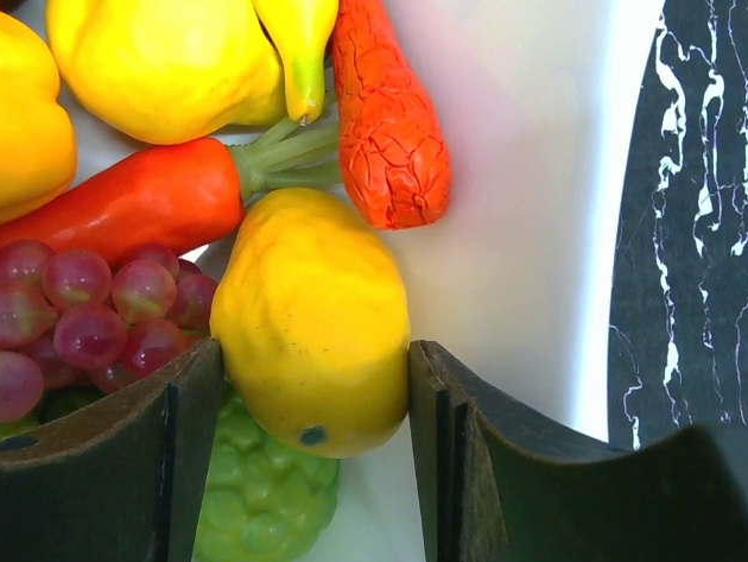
I'm about to grab the yellow fruit at (311, 323). How wide is it, in metres? Roughly is fine. Just the number. -> 0.06
please estimate depth for the yellow fruit at (311, 323)
In metres, please. Roughly is fine. Just the number. -> 0.14
